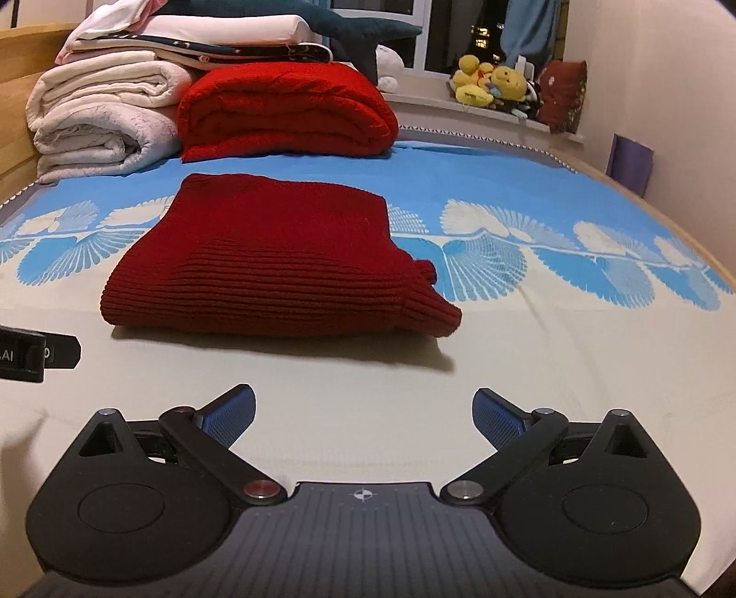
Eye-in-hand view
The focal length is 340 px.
which is deeper the surface at 324,587 or the surface at 357,359
I think the surface at 357,359.

which is deeper the surface at 489,96 or the surface at 376,295
I think the surface at 489,96.

which is deeper the surface at 542,438 or the surface at 298,381
I think the surface at 298,381.

how far apart the surface at 291,134 and the surface at 489,96
roughly 956 millimeters

What's the depth of the surface at 291,134 in this frame?
The depth is 794 millimeters.

